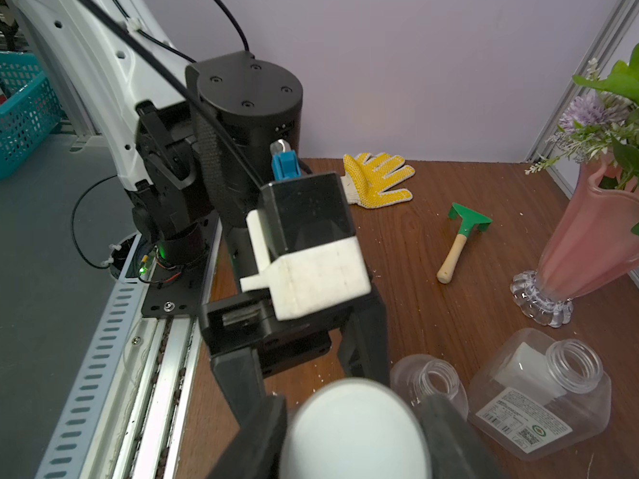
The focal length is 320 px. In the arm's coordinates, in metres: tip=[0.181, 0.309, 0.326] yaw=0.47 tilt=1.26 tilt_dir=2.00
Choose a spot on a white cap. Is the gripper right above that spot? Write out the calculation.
White cap: at (355, 443)
Going straight down, the gripper lands at: (341, 413)
Error right in the picture ~ 0.003 m
Error up in the picture ~ -0.010 m
Picture right, in the arm's axes = (cos(yaw), sin(yaw)) = (cos(0.47), sin(0.47)) = (0.892, 0.453)
Picture up, in the arm's axes = (-sin(yaw), cos(yaw)) = (-0.453, 0.892)
Move = error right * picture right + error up * picture up = 0.003 * (0.892, 0.453) + (-0.010) * (-0.453, 0.892) = (0.007, -0.008) m
New position = tip + move = (0.181, 0.309) + (0.007, -0.008) = (0.188, 0.301) m
Distance to move = sqrt(0.007**2 + (-0.008)**2) = 0.011 m
Lined up (within 0.02 m)? 0.011 < 0.02, so yes
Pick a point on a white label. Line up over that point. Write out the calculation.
White label: at (512, 414)
Going straight down, the gripper lands at: (341, 413)
Error right in the picture ~ 0.204 m
Error up in the picture ~ 0.081 m
Picture right, in the arm's axes = (cos(yaw), sin(yaw)) = (cos(0.47), sin(0.47)) = (0.892, 0.453)
Picture up, in the arm's axes = (-sin(yaw), cos(yaw)) = (-0.453, 0.892)
Move = error right * picture right + error up * picture up = 0.204 * (0.892, 0.453) + 0.081 * (-0.453, 0.892) = (0.145, 0.165) m
New position = tip + move = (0.181, 0.309) + (0.145, 0.165) = (0.326, 0.474) m
Distance to move = sqrt(0.145**2 + 0.165**2) = 0.220 m
Lined up before the move (within 0.02 m)? 0.220 >= 0.02, so no
